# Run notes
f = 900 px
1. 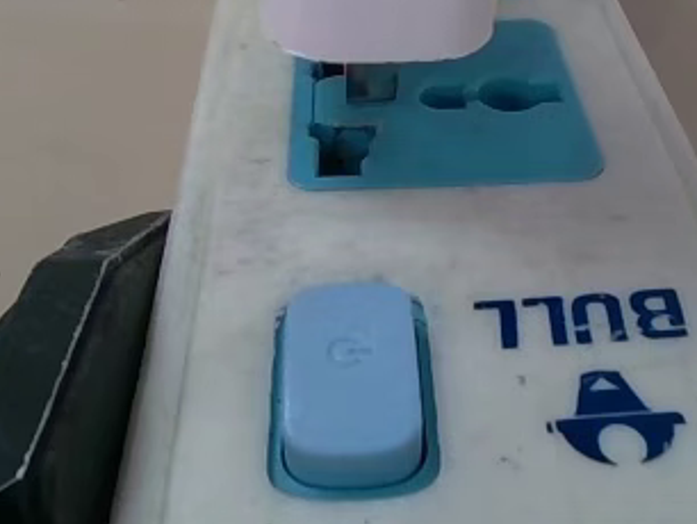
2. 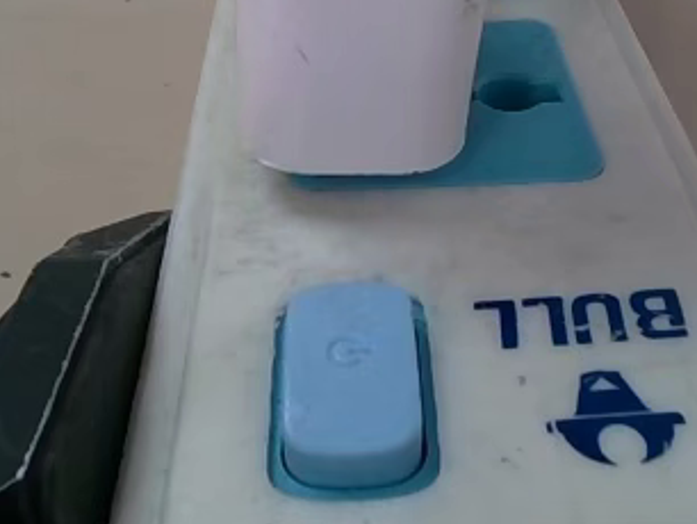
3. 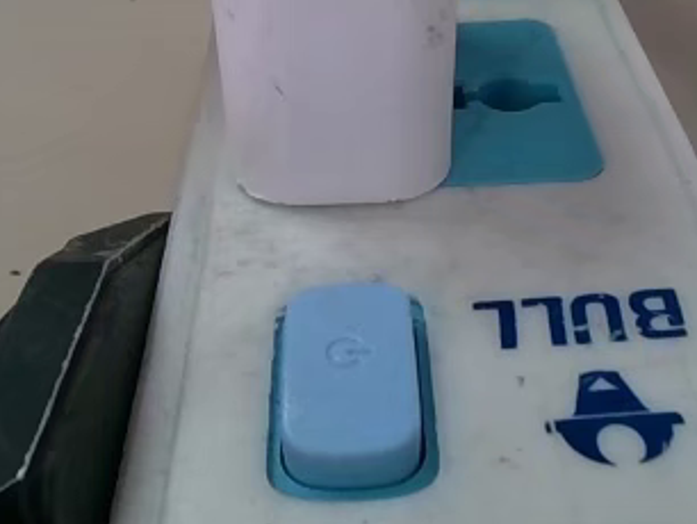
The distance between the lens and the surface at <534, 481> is 0.069 m.
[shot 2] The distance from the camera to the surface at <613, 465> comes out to 0.069 m.
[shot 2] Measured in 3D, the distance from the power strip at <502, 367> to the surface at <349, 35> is 0.031 m.
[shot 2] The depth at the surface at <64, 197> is 0.157 m.
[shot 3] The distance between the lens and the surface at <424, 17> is 0.078 m.
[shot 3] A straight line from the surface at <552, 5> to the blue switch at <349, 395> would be 0.068 m long.
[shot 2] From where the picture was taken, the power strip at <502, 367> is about 0.076 m away.
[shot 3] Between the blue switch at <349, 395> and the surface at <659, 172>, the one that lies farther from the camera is the surface at <659, 172>.
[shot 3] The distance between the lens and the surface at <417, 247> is 0.086 m.
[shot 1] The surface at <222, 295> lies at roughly 0.081 m from the camera.
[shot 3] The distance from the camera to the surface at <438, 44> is 0.081 m.
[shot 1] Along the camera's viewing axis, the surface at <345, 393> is 0.071 m out.
